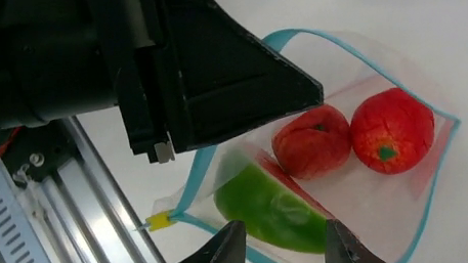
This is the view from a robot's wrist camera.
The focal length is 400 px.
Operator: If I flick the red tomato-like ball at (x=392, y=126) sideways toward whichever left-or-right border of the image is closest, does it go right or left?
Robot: Right
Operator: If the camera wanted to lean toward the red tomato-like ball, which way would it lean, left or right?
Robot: Right
